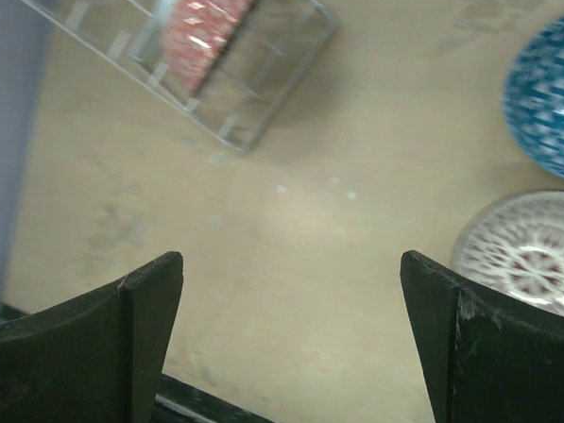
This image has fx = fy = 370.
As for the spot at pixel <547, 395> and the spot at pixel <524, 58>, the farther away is the spot at pixel <524, 58>.
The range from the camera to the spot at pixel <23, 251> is 53.0 centimetres.
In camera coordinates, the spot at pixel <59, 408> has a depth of 7.2 centimetres.
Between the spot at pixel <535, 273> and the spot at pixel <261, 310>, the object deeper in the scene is the spot at pixel <261, 310>.
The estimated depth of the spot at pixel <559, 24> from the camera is 23.9 centimetres.
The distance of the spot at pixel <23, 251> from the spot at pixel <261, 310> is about 38.4 centimetres.
